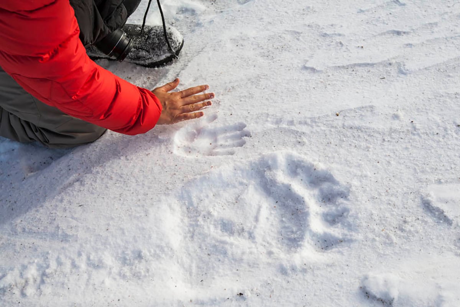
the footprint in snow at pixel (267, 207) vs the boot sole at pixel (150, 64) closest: The footprint in snow.
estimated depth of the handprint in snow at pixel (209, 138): 112.9 cm.
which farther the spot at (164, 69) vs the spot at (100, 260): The spot at (164, 69).
